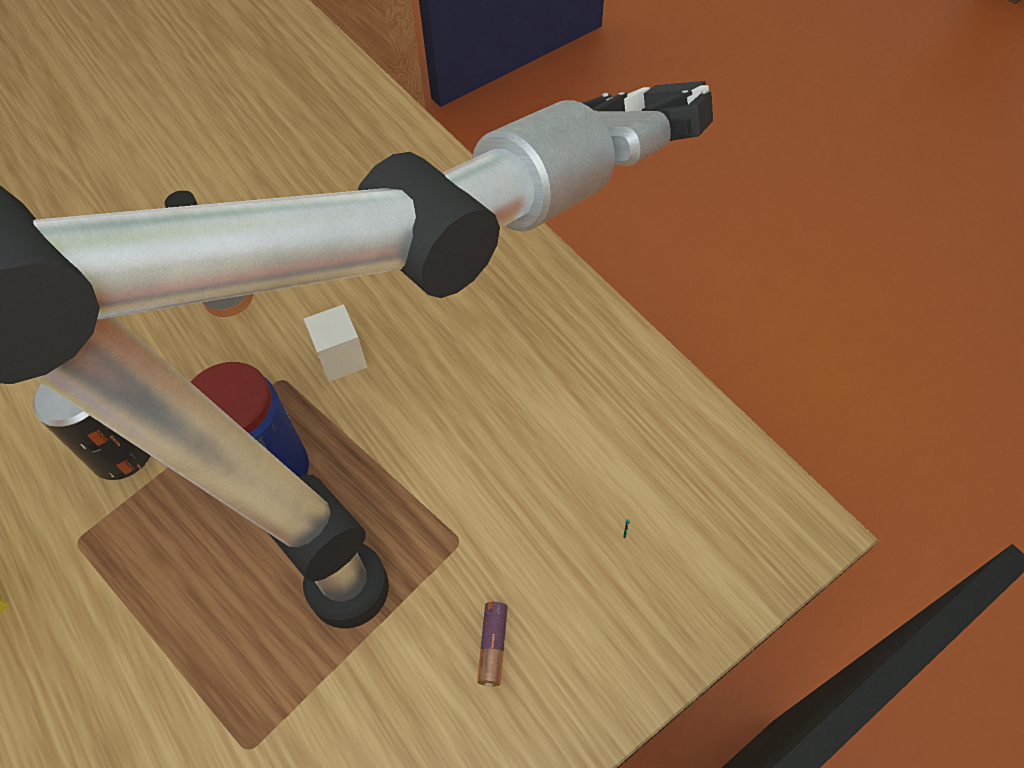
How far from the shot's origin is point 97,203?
1.055 m

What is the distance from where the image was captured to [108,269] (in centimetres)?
33.3

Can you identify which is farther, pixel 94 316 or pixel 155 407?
pixel 155 407

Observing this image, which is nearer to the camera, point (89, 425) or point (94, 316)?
point (94, 316)

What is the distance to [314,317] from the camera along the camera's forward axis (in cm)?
87.6

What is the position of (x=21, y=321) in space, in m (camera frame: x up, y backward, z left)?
(0.024, -0.310, 0.186)

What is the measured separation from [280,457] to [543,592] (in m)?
0.278

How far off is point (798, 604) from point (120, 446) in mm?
666

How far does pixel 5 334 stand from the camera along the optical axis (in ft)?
1.014

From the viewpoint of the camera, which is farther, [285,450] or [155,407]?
[285,450]

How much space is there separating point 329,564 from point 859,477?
120.6 centimetres

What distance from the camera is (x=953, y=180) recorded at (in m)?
1.944

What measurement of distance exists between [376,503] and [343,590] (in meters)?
0.125

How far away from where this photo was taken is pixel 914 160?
78.06 inches

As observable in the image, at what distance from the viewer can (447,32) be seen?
77.30 inches

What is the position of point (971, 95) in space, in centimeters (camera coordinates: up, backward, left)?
(74.1, -210.3, -118.0)

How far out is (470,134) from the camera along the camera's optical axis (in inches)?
81.32
